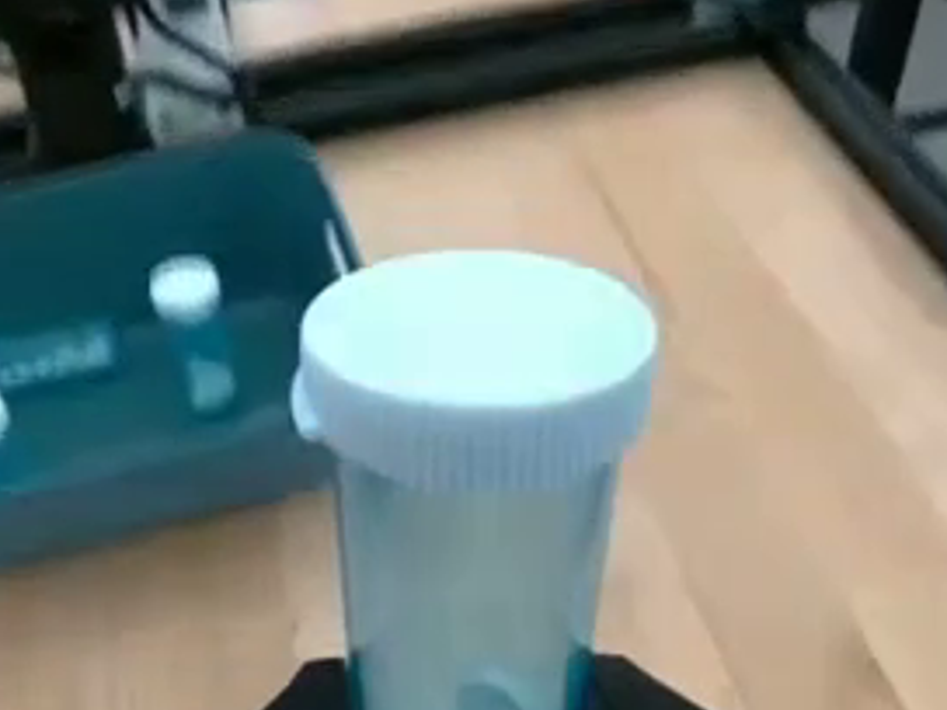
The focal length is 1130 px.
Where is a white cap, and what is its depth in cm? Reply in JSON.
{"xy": [471, 388], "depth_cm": 7.4}
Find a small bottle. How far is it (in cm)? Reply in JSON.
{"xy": [186, 280], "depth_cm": 43.7}
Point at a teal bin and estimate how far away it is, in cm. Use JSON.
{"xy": [15, 262], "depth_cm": 47.7}
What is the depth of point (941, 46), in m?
2.090
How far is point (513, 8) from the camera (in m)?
0.626
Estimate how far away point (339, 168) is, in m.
0.585
